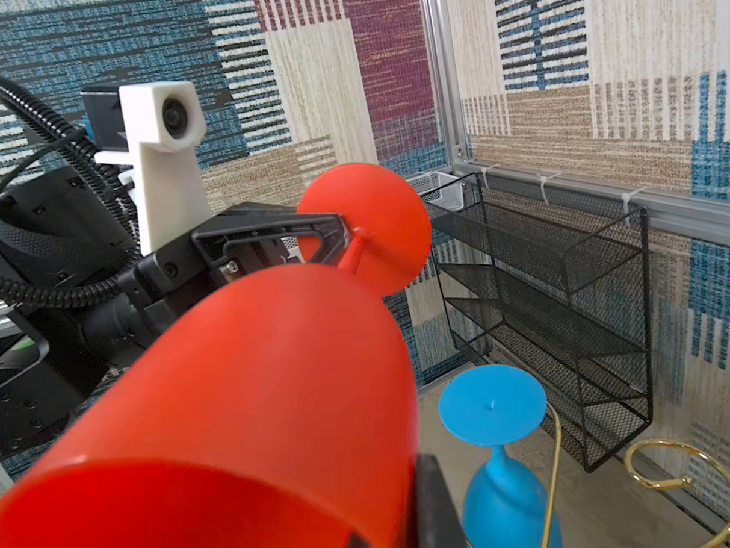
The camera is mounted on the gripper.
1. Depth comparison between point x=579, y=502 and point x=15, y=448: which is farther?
My answer is point x=579, y=502.
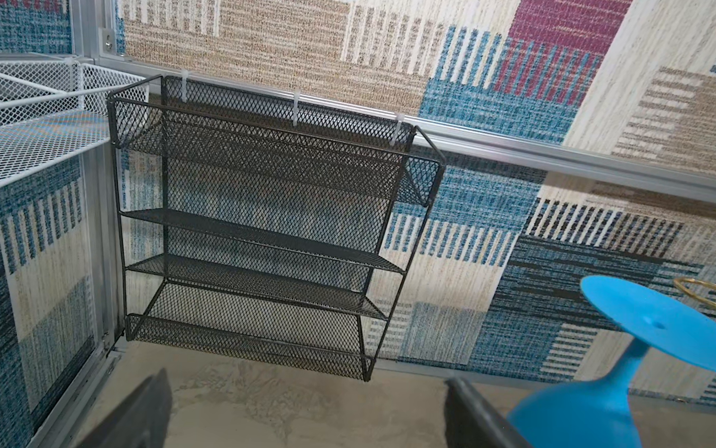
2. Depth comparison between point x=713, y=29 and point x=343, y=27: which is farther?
My answer is point x=713, y=29.
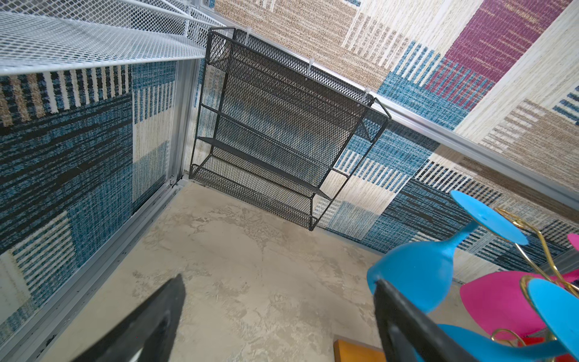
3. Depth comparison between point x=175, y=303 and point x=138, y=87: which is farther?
My answer is point x=138, y=87.
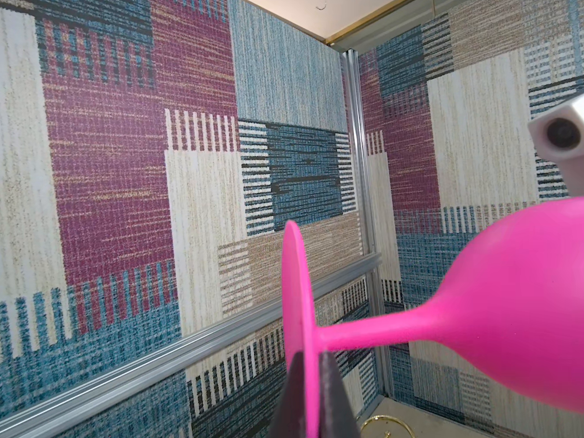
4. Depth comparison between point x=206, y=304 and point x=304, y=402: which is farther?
My answer is point x=206, y=304.
